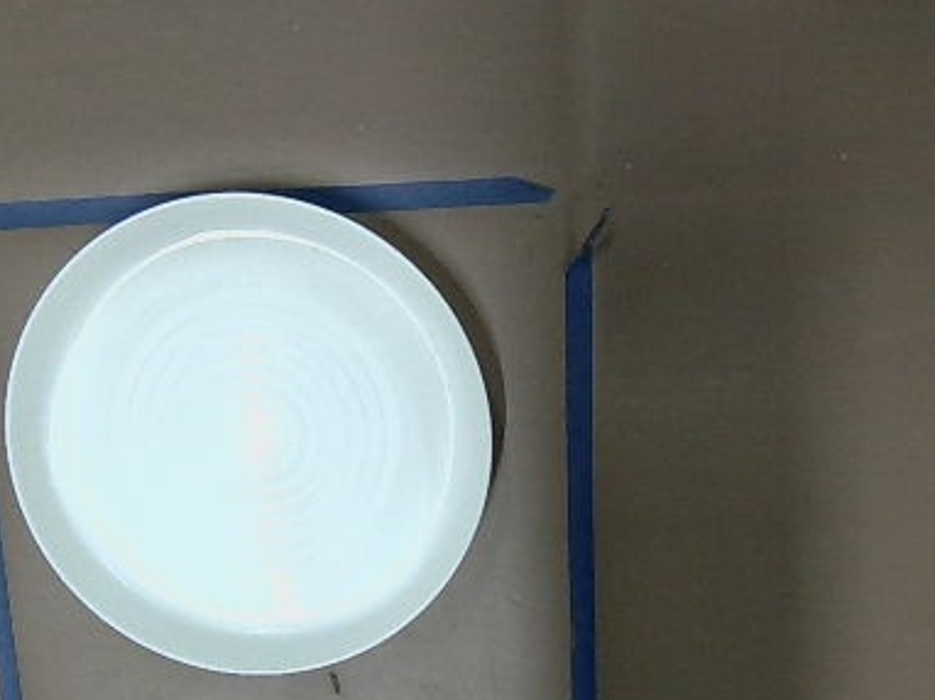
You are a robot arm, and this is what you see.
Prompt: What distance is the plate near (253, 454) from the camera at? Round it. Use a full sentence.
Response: The depth of the plate near (253, 454) is 43 cm.

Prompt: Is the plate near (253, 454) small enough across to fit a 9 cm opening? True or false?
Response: false

